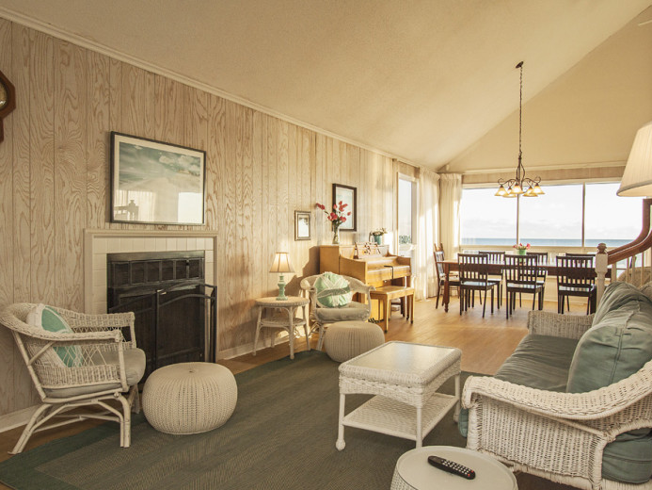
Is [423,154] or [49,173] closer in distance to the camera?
[49,173]

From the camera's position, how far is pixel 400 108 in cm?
589

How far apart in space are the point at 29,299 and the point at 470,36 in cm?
468

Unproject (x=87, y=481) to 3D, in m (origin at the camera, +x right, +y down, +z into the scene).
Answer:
(-1.09, 1.08, 2.12)

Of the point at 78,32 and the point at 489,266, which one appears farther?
the point at 489,266

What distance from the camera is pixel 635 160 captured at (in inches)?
65.9

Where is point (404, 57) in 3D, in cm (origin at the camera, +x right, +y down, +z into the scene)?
(79, -189, 478)

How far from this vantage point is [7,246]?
8.89 ft

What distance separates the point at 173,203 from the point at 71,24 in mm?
1372

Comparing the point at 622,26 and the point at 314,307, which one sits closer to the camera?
the point at 314,307

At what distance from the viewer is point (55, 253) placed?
2.95 m

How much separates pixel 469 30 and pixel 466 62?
25.2 inches

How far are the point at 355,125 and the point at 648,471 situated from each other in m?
4.81

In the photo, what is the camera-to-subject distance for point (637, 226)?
8.33 metres

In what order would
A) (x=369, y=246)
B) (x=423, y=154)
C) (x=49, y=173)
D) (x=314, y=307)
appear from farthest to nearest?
(x=423, y=154)
(x=369, y=246)
(x=314, y=307)
(x=49, y=173)

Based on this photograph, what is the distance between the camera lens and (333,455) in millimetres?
2429

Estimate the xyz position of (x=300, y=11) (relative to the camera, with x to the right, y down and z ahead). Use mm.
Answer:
(-193, -1759, 3547)

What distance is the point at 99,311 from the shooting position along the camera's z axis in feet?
10.5

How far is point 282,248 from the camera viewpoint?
16.3ft

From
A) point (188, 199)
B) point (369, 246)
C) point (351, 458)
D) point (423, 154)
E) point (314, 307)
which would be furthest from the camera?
point (423, 154)

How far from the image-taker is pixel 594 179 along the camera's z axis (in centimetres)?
796

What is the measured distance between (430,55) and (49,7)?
355 cm

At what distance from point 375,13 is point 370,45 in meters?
0.41
